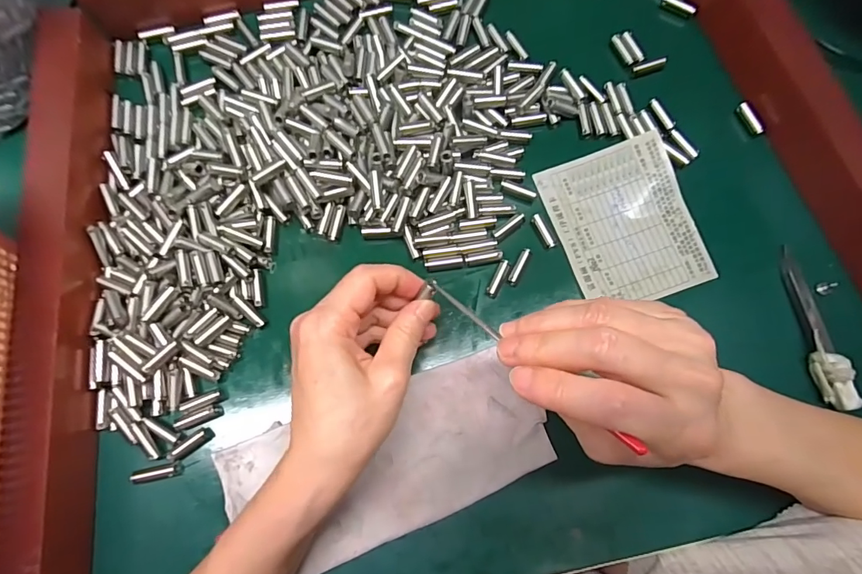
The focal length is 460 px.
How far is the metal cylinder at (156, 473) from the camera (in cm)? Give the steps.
Endpoints: (130, 479), (182, 465)
True size ≈ 3.3 cm
Apparent size = √((182 - 130)² + (479 - 465)²) = 54 px
Distance from the camera = focal length × true size / apparent size = 460 × 3.3 / 54 = 28.1 cm
